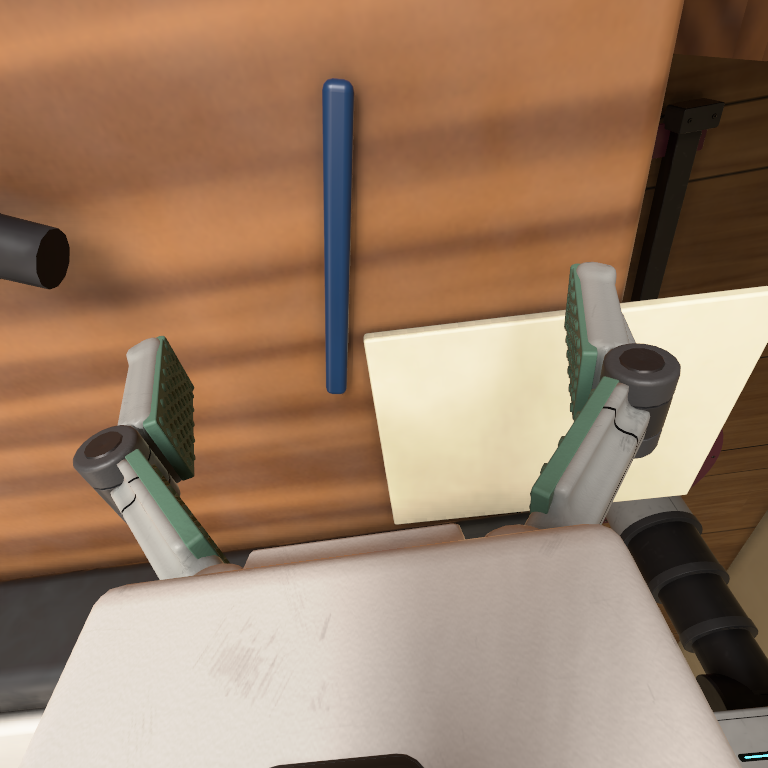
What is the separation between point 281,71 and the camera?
16.1 centimetres

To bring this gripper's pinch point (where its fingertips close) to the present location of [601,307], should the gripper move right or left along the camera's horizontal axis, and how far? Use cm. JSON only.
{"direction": "right", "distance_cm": 6.6}

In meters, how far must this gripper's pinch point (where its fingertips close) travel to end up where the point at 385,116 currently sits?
0.087

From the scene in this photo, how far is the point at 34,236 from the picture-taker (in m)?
0.160

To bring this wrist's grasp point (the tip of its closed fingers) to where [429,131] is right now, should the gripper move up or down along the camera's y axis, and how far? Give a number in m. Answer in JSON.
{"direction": "up", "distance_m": 0.082}

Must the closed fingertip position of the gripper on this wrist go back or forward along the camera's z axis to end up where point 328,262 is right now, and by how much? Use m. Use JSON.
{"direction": "forward", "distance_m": 0.044}

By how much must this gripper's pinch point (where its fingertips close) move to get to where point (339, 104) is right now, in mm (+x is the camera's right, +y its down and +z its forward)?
(-11, -84, 5)

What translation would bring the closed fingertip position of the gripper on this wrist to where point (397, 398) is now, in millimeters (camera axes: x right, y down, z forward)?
(14, 28, 97)

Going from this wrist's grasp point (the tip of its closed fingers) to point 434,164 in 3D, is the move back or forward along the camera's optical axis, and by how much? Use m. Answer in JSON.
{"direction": "forward", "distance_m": 0.027}

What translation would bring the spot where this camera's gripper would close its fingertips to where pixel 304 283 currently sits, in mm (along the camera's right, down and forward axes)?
(-33, -30, 58)

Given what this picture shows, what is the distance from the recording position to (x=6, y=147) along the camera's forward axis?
173mm

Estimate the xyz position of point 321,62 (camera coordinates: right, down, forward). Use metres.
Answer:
(-0.023, -0.117, 0.160)

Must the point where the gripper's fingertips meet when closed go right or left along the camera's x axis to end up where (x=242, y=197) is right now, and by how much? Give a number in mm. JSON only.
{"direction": "left", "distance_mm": 55}

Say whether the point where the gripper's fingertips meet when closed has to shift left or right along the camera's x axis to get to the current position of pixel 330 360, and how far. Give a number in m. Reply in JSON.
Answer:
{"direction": "left", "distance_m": 0.023}

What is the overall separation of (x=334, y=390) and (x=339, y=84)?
0.144m

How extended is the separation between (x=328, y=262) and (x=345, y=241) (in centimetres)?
1.3

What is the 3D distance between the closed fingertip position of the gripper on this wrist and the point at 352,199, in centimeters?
7.0

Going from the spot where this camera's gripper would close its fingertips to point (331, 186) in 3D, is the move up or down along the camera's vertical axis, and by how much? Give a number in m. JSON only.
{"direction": "up", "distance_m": 0.061}

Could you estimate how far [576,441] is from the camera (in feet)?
0.289
